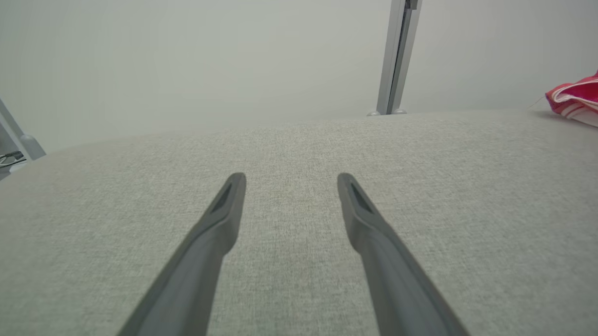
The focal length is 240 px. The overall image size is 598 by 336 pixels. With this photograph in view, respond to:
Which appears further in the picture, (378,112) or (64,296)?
(378,112)

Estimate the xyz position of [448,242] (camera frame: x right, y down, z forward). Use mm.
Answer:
(92, 46, 145)

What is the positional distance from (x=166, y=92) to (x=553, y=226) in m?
0.70

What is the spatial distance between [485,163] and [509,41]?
21.57 inches

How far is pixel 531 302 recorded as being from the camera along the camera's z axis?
0.12 m

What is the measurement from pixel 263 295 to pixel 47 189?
25.7cm

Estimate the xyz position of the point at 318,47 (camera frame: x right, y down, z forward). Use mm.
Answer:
(44, -273, 530)

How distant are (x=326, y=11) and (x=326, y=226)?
1.625 ft

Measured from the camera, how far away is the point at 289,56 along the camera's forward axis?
0.54 m

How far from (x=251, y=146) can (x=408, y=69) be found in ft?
1.61

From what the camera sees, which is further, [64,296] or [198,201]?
[198,201]

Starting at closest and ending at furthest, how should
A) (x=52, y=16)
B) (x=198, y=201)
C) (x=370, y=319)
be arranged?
1. (x=370, y=319)
2. (x=198, y=201)
3. (x=52, y=16)

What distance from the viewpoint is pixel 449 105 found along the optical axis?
62.5 cm

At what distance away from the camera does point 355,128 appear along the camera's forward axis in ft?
0.95

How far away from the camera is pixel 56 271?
146mm

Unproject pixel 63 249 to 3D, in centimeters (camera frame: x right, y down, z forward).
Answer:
(-16.4, 5.7, 16.1)

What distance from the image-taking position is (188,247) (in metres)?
0.07

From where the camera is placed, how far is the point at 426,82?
58.8 cm

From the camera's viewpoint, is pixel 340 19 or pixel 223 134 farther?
pixel 340 19

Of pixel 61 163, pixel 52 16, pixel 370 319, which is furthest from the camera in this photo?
pixel 52 16

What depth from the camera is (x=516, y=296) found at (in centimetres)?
11.8

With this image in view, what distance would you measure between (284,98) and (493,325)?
1.849 feet

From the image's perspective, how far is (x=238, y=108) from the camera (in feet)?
2.01
